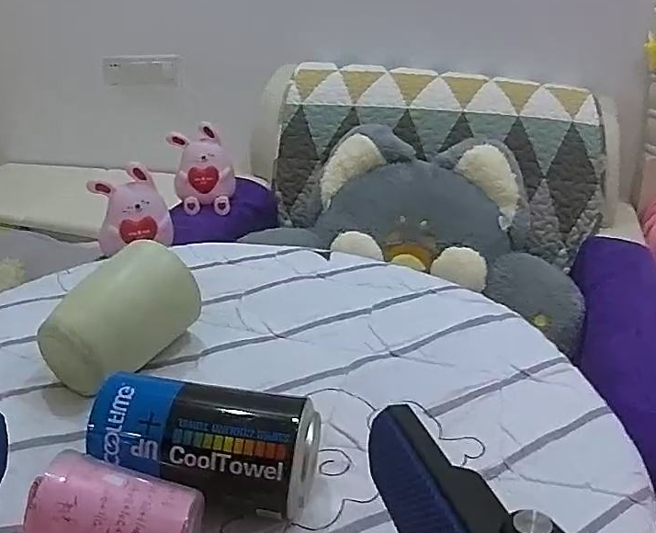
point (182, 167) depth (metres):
1.01
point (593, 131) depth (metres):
0.97
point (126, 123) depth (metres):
1.50
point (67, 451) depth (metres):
0.23
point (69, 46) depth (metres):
1.45
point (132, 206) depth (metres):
0.79
